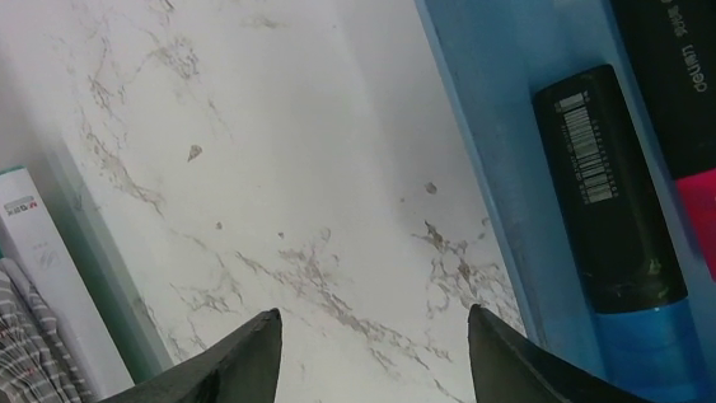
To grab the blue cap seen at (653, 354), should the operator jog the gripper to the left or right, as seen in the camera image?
Right
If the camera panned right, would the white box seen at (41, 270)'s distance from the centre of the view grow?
Yes
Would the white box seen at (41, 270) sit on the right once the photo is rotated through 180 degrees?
Yes
